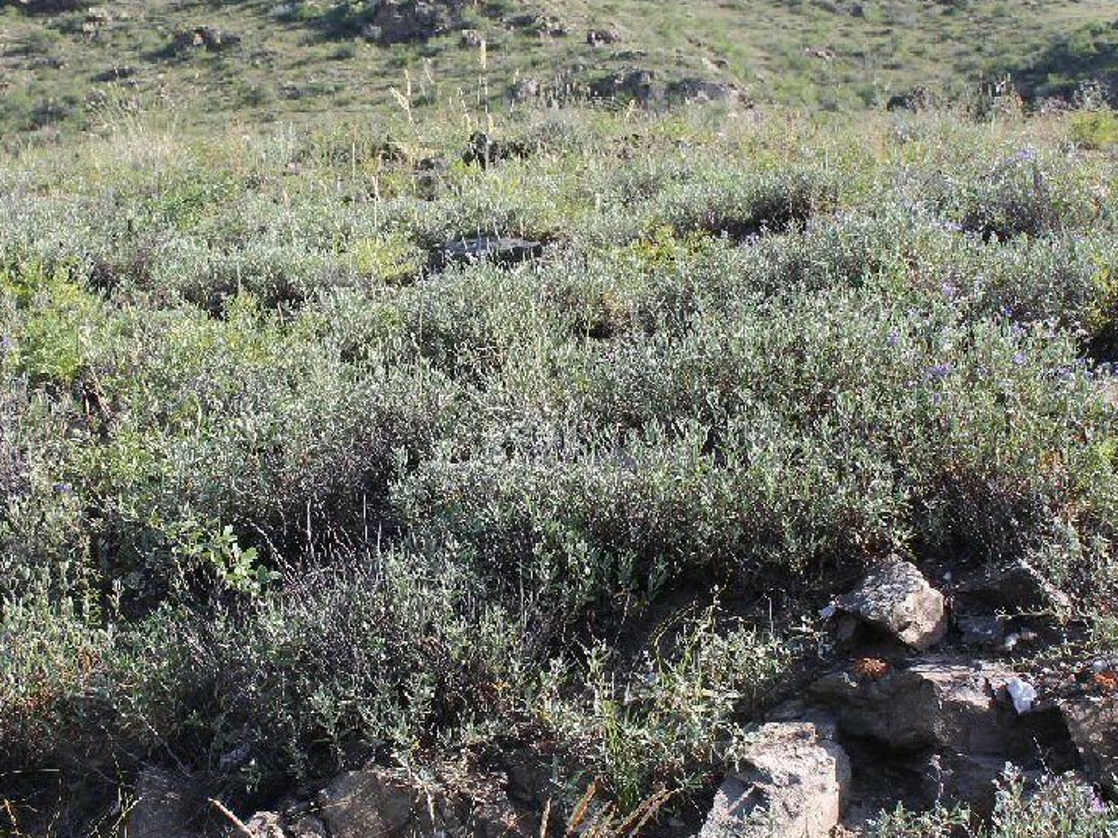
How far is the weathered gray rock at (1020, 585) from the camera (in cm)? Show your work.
Endpoints: (955, 587), (1070, 599)
Real size ≈ 29.1 cm
Apparent size = √((1070 - 955)² + (599 - 587)²) = 116 px
Focal length ≈ 1090 px
Depth = focal length × real size / apparent size = 1090 × 29.1 / 116 = 273.4 cm
